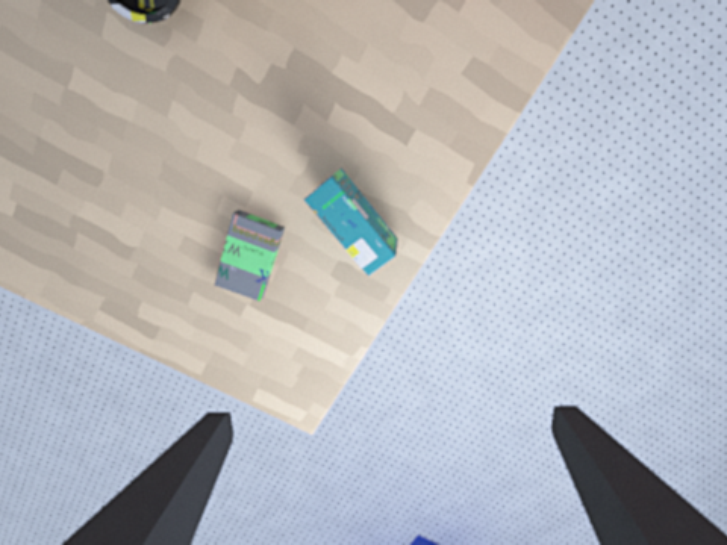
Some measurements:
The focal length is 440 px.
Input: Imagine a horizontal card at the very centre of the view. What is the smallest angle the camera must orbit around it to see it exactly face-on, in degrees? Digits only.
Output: 22
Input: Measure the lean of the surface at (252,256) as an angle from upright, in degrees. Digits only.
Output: 90
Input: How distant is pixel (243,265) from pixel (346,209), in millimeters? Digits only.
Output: 119
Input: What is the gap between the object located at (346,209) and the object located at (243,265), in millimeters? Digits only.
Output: 44
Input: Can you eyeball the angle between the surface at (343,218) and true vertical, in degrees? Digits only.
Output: 90
